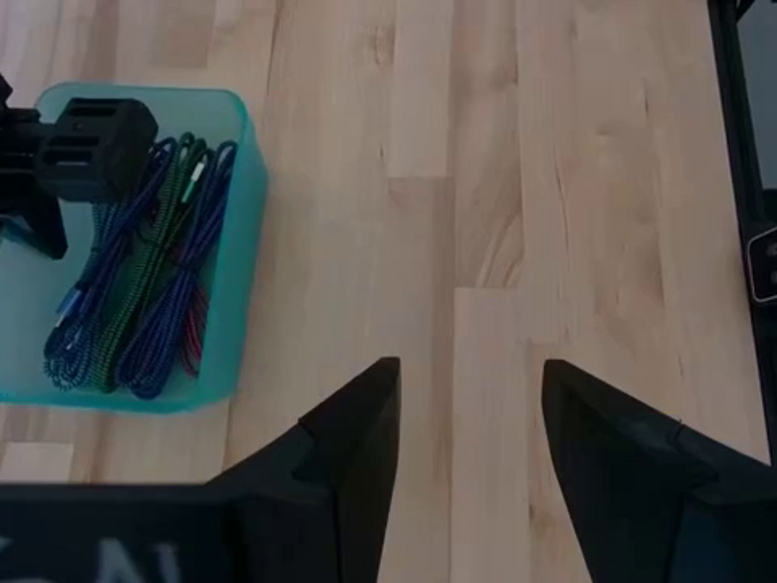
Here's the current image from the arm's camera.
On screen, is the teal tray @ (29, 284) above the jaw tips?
Yes.
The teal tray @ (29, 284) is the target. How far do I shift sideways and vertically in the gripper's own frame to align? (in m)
0.264 metres left and 0.049 metres down.
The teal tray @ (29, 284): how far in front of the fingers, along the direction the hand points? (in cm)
Approx. 21.2 centimetres.
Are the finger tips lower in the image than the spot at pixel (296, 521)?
No.
